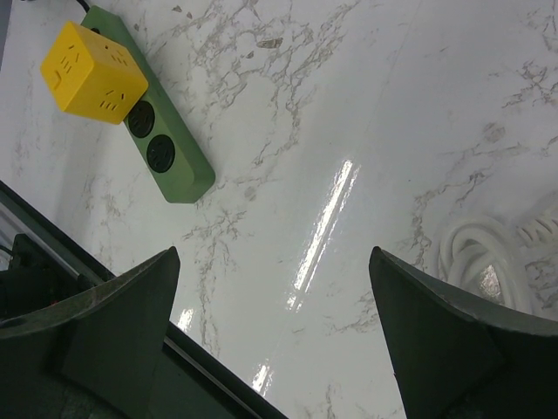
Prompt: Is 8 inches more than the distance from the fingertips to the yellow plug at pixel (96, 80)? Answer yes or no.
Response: No.

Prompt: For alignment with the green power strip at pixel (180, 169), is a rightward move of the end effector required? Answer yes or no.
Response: No.

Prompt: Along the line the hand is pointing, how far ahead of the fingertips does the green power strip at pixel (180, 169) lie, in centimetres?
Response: 15.4 centimetres in the pointing direction.

